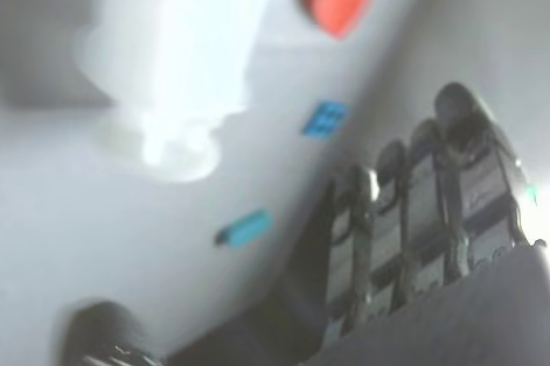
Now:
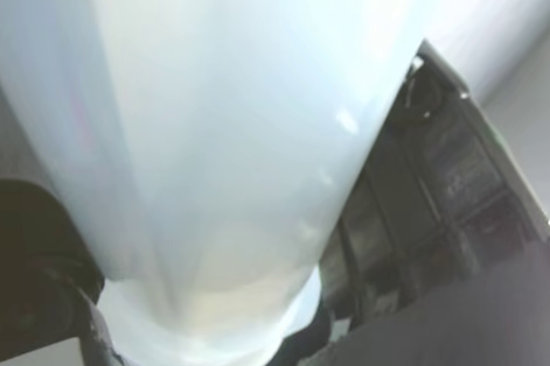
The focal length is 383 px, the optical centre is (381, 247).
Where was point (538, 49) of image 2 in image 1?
out of view
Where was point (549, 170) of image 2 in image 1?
[483, 86]
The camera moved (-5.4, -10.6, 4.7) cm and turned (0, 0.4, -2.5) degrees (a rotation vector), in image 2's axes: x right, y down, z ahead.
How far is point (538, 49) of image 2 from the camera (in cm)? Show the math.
Same point in image 1: out of view, so can't triangulate
Estimated depth ≈ 36.7 cm
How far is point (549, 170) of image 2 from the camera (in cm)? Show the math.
Same point in image 1: (483, 86)
Lens distortion: small
Without the rotation = (483, 86) rotated by (0, -0.4, 2.5) degrees = (487, 91)
Parallax in y = 91 - 170 = -79 px
Pixels from centre = 91 - 247 = -156 px
Depth = (focal length × move down - pixels from centre × move ahead) / parallax = (383 × (-10.6) - (-156) × 4.7) / (-79) = (-4059.8 - (-733.2)) / (-79) = -3326.6 / (-79) = 42.1 cm
